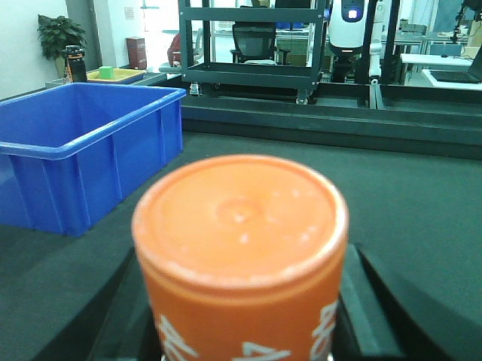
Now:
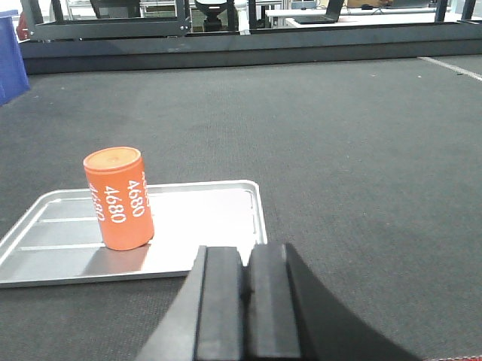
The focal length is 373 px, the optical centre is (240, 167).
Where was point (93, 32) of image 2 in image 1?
[233, 80]
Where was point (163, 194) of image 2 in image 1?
hidden
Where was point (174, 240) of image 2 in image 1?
out of view
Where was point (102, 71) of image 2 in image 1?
[238, 136]
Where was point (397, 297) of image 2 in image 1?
out of view
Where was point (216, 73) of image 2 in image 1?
[341, 157]
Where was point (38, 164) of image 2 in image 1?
hidden
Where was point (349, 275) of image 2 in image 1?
out of view
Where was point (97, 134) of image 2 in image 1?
hidden
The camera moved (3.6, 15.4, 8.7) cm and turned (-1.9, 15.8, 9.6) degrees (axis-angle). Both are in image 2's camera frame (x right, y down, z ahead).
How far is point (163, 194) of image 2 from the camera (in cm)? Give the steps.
Match in image 1: hidden, so can't triangulate
Depth ≈ 41.3 cm
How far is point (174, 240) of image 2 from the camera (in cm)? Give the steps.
Match in image 1: out of view, so can't triangulate
Depth ≈ 33.9 cm
